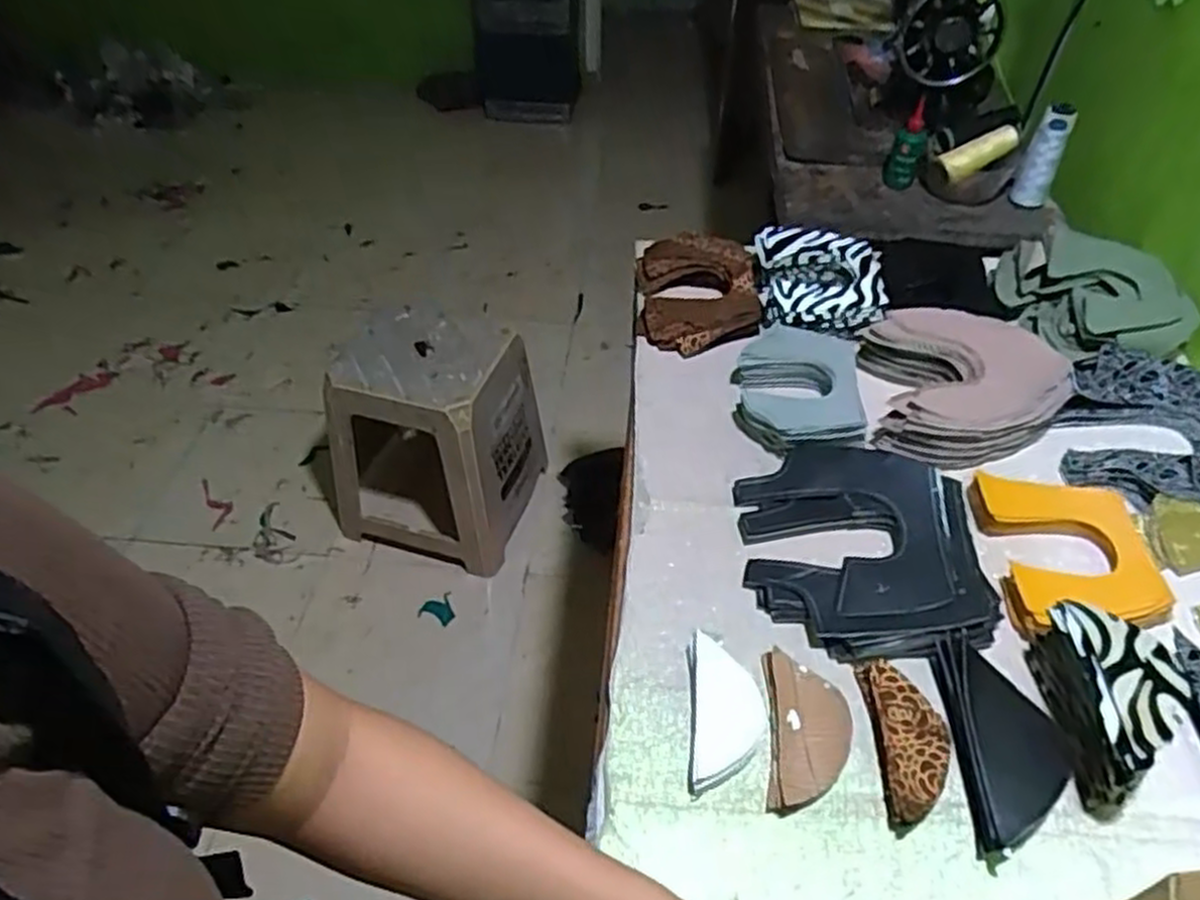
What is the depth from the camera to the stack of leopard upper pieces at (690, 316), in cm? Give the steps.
Edge pixels: (637, 317), (761, 317)
Physical size across the view ≈ 14.6 cm
Apparent size = 761 − 637 = 124 px
Focal length ≈ 800 px
Depth = focal length × physical size / apparent size = 800 × 14.6 / 124 = 94.2 cm
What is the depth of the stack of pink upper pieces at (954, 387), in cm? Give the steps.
Edge pixels: (857, 365), (1072, 365)
Physical size across the view ≈ 21.8 cm
Apparent size = 1072 − 857 = 215 px
Depth = focal length × physical size / apparent size = 800 × 21.8 / 215 = 81.1 cm
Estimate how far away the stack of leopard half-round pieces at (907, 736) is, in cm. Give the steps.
Edge pixels: (878, 659), (917, 825)
Physical size across the view ≈ 12.2 cm
Apparent size = √((917 − 878)² + (825 − 659)²) = 171 px
Depth = focal length × physical size / apparent size = 800 × 12.2 / 171 = 57.1 cm
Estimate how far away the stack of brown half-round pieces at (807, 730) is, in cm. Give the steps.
Edge pixels: (777, 647), (783, 815)
Physical size across the view ≈ 12.2 cm
Apparent size = √((783 − 777)² + (815 − 647)²) = 168 px
Depth = focal length × physical size / apparent size = 800 × 12.2 / 168 = 58.1 cm
